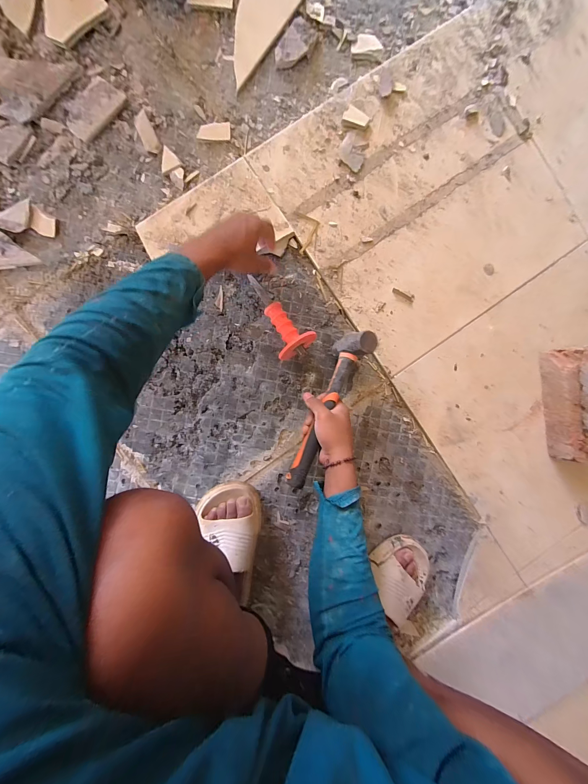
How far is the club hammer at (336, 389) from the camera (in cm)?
49.0
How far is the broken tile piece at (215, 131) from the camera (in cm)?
51.0
